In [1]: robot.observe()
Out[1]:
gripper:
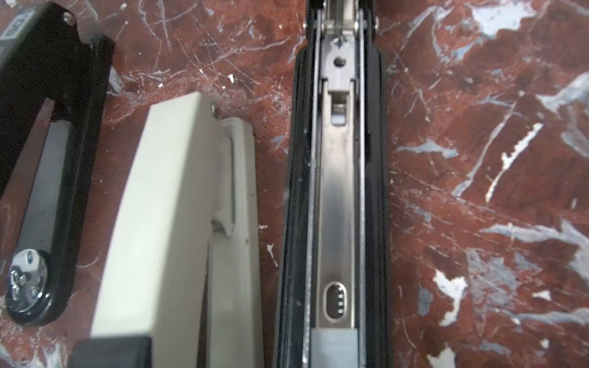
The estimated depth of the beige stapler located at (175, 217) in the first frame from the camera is 10.2 cm.
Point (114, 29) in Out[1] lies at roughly 20.9 cm from the camera.
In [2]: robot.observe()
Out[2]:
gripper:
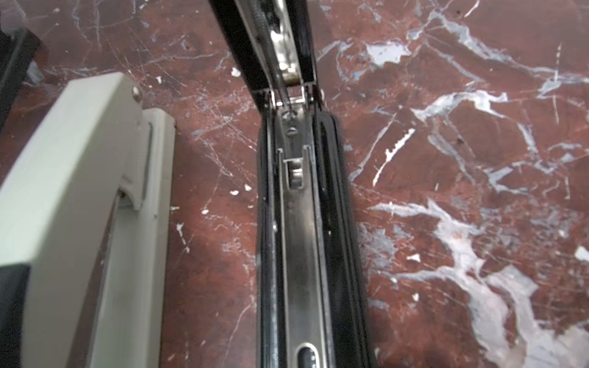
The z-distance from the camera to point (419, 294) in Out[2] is 10.8 cm.
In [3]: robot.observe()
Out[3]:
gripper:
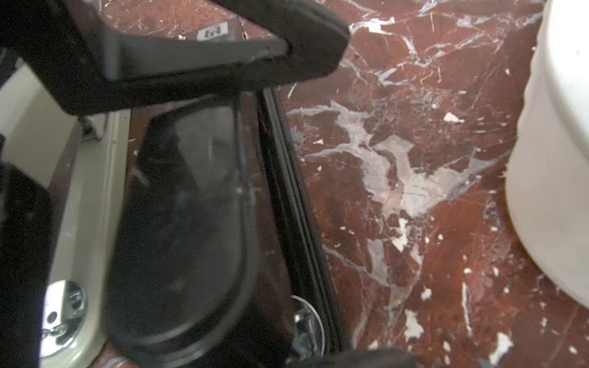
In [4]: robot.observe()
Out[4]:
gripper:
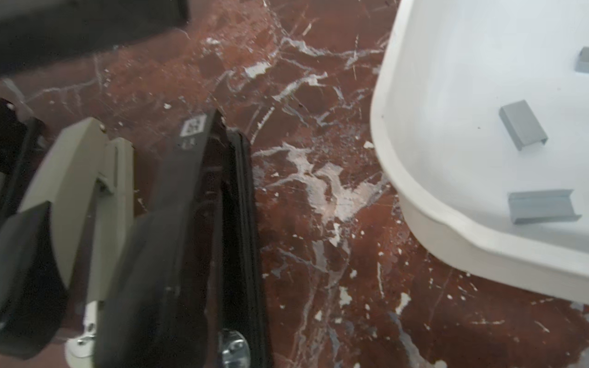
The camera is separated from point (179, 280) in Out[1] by 9.7 cm.
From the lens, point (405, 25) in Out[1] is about 13.4 cm away.
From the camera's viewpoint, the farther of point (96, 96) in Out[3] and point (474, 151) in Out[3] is point (474, 151) in Out[3].
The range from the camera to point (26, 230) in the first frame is 17.5 cm.
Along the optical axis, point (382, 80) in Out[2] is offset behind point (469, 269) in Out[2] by 4.4 cm.
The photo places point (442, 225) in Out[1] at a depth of 10.7 cm.
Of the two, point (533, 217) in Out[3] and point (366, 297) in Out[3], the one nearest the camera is point (533, 217) in Out[3].
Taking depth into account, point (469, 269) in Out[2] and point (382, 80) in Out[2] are 9.1 cm apart.
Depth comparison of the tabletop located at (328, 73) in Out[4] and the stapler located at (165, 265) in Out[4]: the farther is the tabletop.
